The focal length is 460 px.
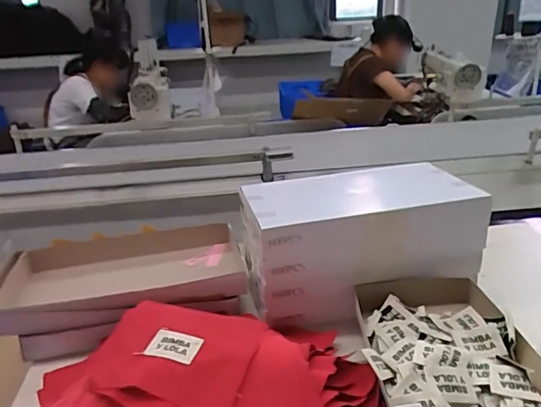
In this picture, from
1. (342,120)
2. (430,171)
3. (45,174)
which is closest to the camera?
(430,171)

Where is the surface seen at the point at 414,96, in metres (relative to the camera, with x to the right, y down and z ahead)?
(0.852, -0.630, 2.737)

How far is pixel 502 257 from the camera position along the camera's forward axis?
748 mm

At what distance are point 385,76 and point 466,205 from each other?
2.173m

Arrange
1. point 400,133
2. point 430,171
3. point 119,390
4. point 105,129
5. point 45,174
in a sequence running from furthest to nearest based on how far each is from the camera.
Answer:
1. point 400,133
2. point 105,129
3. point 45,174
4. point 430,171
5. point 119,390

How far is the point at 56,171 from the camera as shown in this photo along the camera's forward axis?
1155 millimetres

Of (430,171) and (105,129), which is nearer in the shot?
(430,171)

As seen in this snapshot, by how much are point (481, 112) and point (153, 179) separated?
1.434m

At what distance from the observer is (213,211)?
116.4cm

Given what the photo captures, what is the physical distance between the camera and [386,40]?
2.687 m

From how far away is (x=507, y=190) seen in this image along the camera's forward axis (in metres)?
1.289

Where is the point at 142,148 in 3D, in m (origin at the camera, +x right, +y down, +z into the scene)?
(-0.406, -0.174, 1.475)

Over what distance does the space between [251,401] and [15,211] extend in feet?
2.944

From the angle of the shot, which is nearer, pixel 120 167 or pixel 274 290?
pixel 274 290

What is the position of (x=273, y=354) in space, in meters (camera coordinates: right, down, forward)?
(0.003, 0.147, 0.453)

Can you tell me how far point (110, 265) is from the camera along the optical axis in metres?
0.719

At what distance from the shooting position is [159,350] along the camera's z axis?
44.7 centimetres

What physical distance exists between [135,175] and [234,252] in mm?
522

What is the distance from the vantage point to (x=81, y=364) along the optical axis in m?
0.587

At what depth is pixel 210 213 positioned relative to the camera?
3.810ft

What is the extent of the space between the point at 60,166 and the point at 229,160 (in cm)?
43.2

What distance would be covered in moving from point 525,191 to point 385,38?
5.477 ft

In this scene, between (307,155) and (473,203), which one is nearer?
(473,203)
